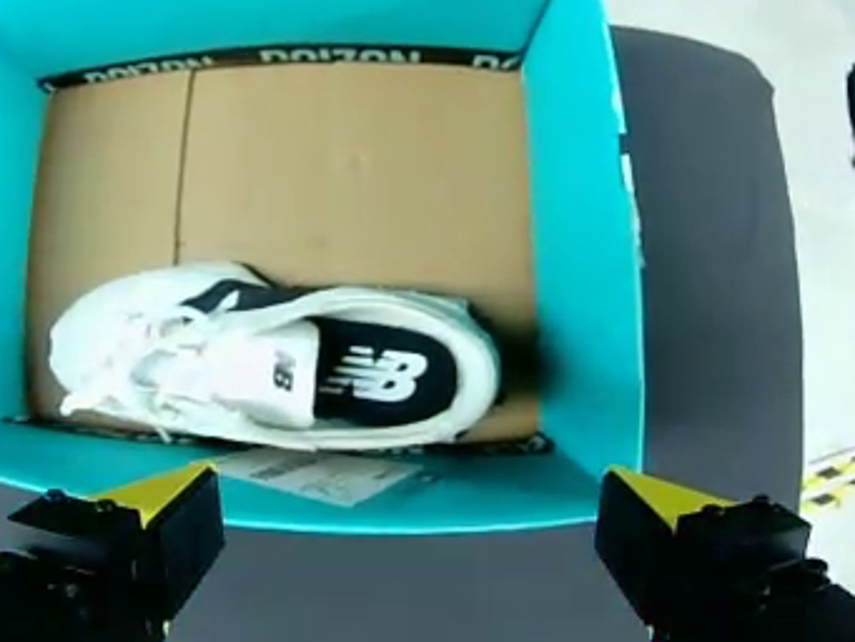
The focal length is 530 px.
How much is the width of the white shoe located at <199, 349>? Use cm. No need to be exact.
8 cm
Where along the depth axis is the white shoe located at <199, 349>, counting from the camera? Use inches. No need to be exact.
10 in
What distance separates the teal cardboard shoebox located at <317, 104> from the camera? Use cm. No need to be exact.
36 cm
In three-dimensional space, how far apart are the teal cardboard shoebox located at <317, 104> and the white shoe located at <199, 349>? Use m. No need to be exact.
0.20 m
